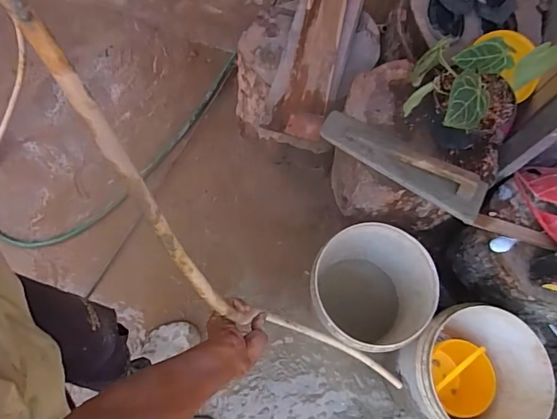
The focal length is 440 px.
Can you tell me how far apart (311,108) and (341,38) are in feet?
0.790

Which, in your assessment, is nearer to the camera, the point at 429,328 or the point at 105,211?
the point at 429,328

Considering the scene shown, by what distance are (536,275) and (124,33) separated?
1.602m

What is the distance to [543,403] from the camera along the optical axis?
101.9 centimetres

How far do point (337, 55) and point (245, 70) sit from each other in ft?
0.886

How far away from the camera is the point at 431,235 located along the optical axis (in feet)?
4.797

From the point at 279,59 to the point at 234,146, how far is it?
1.338ft

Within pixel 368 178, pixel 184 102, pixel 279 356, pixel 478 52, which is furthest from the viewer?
pixel 184 102

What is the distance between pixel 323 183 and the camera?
1493 mm

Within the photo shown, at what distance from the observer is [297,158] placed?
1524 millimetres

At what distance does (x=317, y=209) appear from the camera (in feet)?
4.870

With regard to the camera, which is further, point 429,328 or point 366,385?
point 366,385

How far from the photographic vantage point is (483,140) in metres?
1.003

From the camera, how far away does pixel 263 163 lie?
1.524 meters

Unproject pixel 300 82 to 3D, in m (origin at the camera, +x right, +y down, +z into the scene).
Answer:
(0.061, -0.340, 1.151)

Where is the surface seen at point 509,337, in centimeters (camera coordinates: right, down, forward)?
(55.6, 30.6, 103.8)

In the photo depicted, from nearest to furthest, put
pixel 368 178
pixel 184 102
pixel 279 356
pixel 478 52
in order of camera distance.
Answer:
pixel 478 52 < pixel 368 178 < pixel 279 356 < pixel 184 102

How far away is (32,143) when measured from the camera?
1.513 meters

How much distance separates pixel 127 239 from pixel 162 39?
774 millimetres

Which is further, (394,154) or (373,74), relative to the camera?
(373,74)

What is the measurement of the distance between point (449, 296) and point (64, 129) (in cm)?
142.3

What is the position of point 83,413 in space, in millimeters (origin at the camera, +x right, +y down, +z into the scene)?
(-171, 178, 396)

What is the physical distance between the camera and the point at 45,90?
1.552 metres
